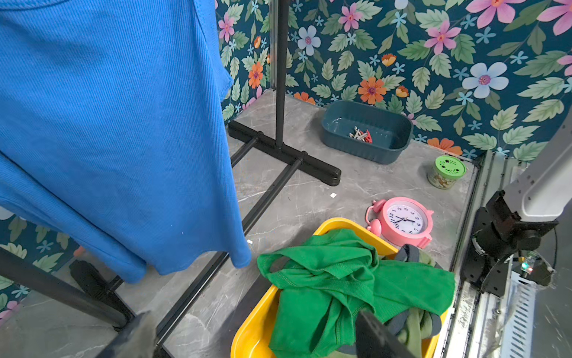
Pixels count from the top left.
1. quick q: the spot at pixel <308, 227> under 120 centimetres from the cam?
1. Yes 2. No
1
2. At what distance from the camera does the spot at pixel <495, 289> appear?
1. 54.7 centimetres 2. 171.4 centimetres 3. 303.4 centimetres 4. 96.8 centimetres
1
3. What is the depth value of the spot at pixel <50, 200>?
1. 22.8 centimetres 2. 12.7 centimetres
1
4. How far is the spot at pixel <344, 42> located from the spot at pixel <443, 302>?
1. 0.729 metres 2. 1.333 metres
1
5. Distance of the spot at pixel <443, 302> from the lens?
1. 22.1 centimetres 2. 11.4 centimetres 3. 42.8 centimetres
3
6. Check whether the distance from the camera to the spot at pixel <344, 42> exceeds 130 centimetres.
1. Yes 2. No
2
